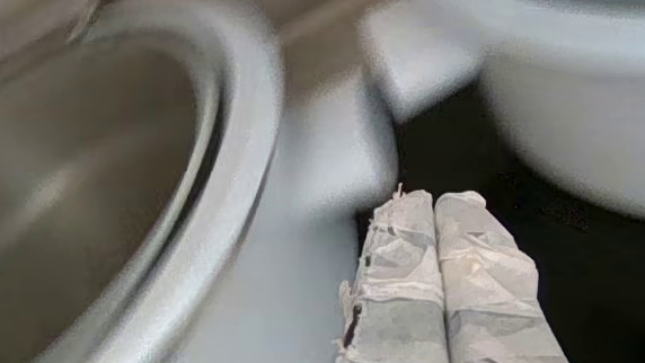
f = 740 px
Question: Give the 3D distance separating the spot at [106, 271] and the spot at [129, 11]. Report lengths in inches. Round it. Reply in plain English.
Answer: Going straight from the spot at [106, 271] to the spot at [129, 11] covers 6 in.

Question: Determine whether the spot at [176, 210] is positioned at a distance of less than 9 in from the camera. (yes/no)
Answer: No

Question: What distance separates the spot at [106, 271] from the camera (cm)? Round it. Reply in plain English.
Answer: From the lens, the spot at [106, 271] is about 49 cm away.

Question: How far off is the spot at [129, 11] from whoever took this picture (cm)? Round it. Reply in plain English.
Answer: From the lens, the spot at [129, 11] is about 46 cm away.

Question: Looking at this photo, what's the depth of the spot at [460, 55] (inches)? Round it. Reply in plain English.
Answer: From the lens, the spot at [460, 55] is about 14 in away.

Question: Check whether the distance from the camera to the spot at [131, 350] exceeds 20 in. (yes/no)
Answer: No

